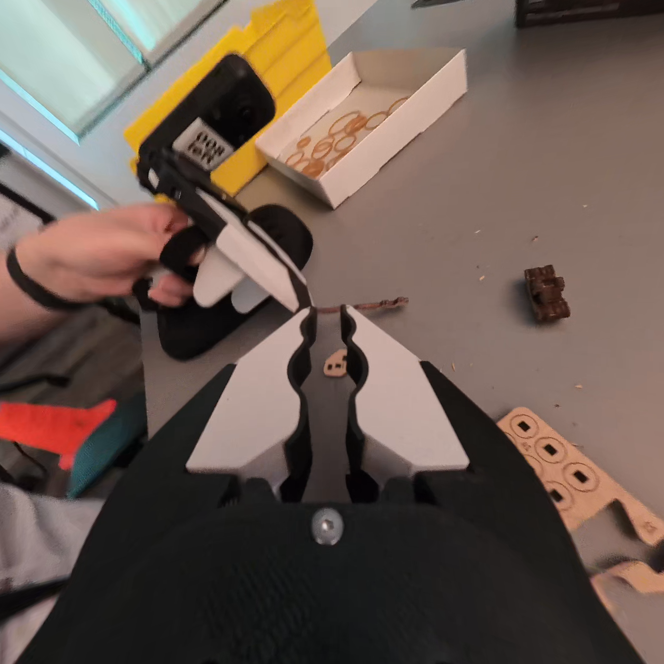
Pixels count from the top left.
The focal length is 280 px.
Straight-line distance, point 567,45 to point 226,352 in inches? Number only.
15.4
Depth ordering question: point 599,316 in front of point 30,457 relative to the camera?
yes
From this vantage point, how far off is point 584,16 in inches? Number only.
9.3
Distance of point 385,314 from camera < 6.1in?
no
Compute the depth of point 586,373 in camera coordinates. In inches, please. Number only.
5.1
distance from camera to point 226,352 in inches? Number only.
9.8
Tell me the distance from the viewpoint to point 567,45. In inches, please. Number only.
9.2
